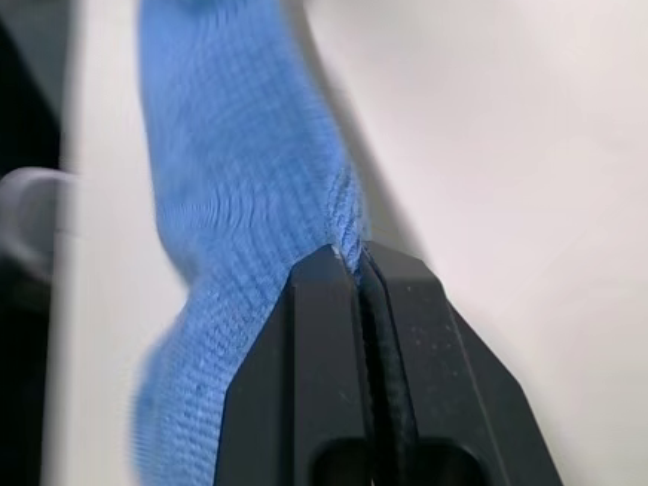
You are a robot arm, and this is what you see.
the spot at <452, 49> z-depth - 17.5 cm.
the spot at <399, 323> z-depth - 7.0 cm.
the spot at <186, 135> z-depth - 15.5 cm.
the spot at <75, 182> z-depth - 19.8 cm.
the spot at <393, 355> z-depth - 6.8 cm.
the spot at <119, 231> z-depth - 18.2 cm.
